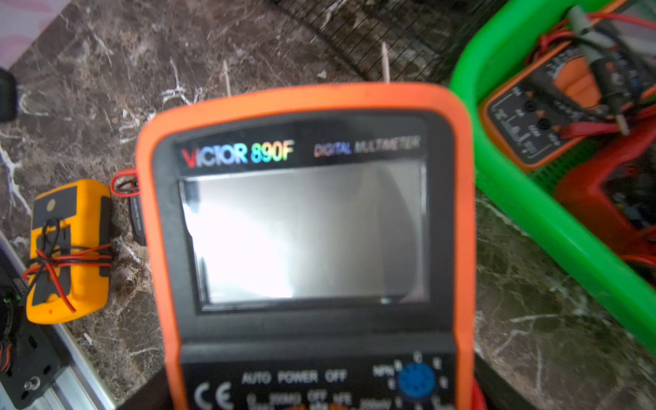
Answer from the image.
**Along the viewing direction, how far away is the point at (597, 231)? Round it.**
0.19 m

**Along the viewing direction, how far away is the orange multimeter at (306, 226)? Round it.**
0.06 m

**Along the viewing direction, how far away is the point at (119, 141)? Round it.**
0.30 m

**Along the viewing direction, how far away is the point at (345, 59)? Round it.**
0.27 m

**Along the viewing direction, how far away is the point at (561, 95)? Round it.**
0.19 m

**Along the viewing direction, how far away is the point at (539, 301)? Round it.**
0.22 m

